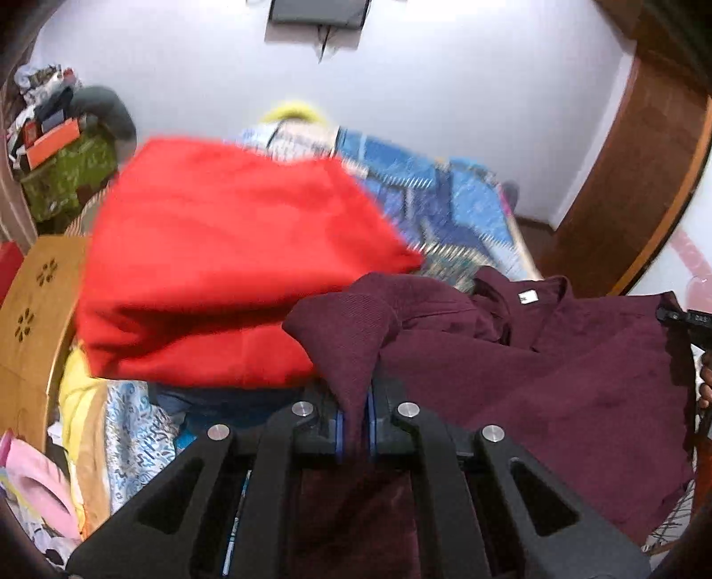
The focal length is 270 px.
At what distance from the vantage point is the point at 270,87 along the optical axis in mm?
962

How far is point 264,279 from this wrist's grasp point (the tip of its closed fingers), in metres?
0.07

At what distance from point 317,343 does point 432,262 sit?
1.002ft

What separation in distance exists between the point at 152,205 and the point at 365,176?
46.4 cm

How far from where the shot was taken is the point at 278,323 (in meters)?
0.16

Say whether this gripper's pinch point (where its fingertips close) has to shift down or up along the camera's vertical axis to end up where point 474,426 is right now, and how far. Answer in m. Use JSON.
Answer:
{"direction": "down", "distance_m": 0.056}

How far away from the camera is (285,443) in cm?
6.2

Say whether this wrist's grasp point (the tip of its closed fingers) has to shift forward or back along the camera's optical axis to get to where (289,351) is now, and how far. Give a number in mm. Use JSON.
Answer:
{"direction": "forward", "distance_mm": 28}

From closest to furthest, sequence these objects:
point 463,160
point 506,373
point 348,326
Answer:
point 348,326, point 506,373, point 463,160

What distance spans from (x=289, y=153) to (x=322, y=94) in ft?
2.80

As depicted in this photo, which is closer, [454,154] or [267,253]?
[267,253]

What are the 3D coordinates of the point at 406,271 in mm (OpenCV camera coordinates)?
(40, -13, 217)

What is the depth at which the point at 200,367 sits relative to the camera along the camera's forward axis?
12.8 centimetres

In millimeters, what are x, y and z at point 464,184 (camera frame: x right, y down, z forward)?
(284, -271, 646)

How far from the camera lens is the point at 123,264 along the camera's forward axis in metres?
0.10

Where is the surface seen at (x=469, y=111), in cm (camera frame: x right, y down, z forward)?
(61.7, -96.5, 117.8)

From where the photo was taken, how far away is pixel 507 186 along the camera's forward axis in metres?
1.32

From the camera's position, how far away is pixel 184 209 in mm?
151

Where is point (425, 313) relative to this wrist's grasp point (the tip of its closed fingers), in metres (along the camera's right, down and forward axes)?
(0.050, -0.016, 0.065)

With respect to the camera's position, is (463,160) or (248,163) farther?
(463,160)

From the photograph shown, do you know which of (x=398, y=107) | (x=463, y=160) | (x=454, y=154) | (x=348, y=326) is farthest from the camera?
(x=454, y=154)

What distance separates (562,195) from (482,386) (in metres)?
2.40

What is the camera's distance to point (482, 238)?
0.58 m

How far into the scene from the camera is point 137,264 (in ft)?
0.36

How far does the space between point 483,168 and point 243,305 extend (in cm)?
84.4

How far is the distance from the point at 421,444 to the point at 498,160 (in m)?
1.84

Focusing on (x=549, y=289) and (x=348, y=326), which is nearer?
(x=348, y=326)
